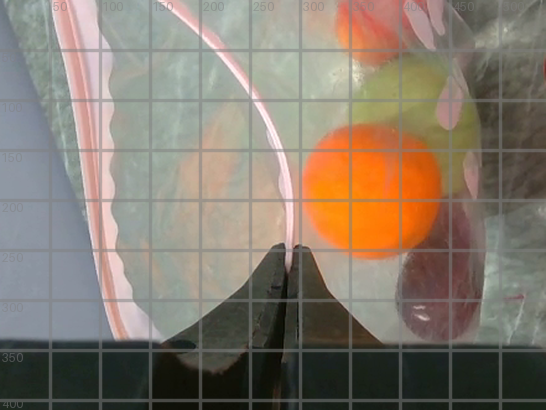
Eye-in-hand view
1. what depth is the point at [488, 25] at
321 millimeters
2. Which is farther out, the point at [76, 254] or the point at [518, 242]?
The point at [76, 254]
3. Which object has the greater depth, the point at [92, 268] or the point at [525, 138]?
The point at [92, 268]
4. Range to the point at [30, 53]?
659 millimeters
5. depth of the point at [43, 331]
678 millimeters
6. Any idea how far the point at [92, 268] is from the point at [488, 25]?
628 millimeters
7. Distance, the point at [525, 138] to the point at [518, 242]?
80 millimeters
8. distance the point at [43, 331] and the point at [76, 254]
112 millimeters
